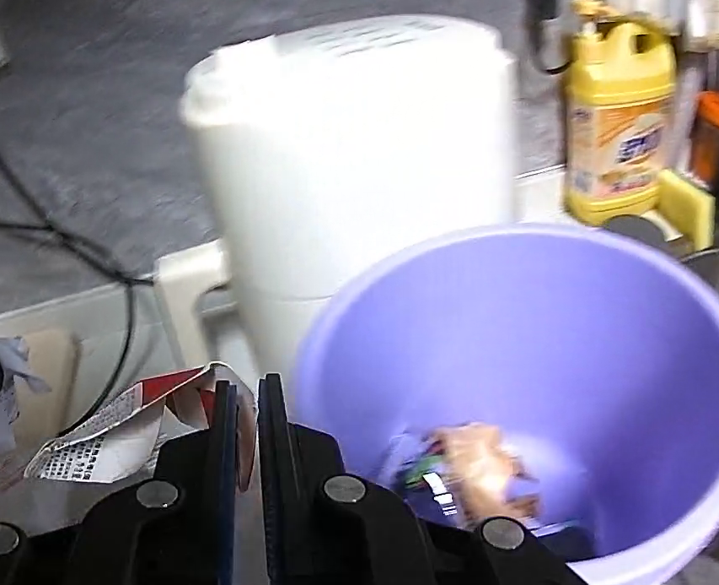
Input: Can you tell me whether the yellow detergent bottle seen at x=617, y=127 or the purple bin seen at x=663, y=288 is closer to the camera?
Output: the purple bin
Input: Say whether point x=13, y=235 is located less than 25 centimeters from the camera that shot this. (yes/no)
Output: no
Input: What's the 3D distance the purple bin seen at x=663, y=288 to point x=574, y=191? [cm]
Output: 35.8 centimeters
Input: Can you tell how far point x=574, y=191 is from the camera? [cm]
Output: 55.2 centimeters
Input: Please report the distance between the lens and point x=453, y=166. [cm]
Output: 27.0 centimeters
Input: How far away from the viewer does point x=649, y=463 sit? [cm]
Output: 23.6 centimeters
